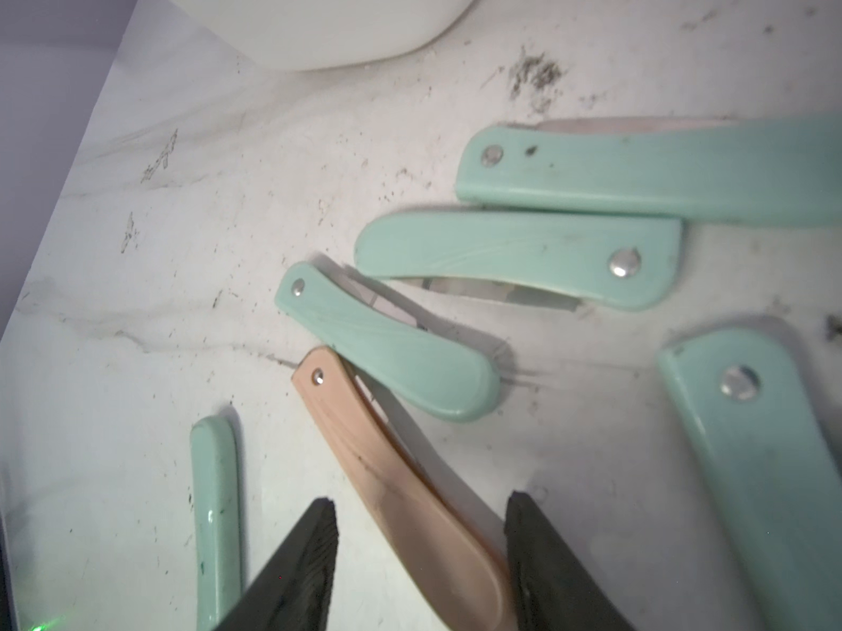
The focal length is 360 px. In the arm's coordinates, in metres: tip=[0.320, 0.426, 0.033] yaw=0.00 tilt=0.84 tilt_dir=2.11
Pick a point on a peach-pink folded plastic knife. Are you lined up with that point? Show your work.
Peach-pink folded plastic knife: pixel (396, 481)
Spot straight below the gripper: (429, 512)
Offset right in the image ≈ -0.011 m
Offset up in the image ≈ 0.007 m
Image right, in the arm's axes = (cos(yaw), sin(yaw)) = (cos(0.00), sin(0.00)) = (1.000, 0.000)
Image up, in the arm's axes = (-sin(yaw), cos(yaw)) = (0.000, 1.000)
Move = offset right × image right + offset up × image up = -0.011 × (1.000, 0.000) + 0.007 × (0.000, 1.000) = (-0.011, 0.007) m
Target = tip + move = (0.320, 0.426) + (-0.011, 0.007) = (0.309, 0.433) m
Length of the move = √((-0.011)² + 0.007²) = 0.013 m
Lined up (within 0.02 m)? 0.013 < 0.02, so yes
